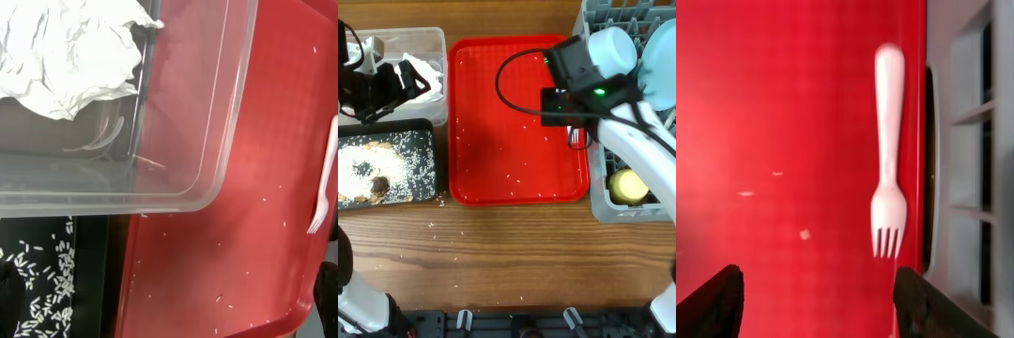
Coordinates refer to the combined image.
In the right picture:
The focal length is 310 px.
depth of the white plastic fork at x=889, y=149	23.3 centimetres.
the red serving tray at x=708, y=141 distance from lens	23.3 centimetres.
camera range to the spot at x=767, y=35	23.9 centimetres.
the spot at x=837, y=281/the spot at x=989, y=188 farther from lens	The spot at x=837, y=281.
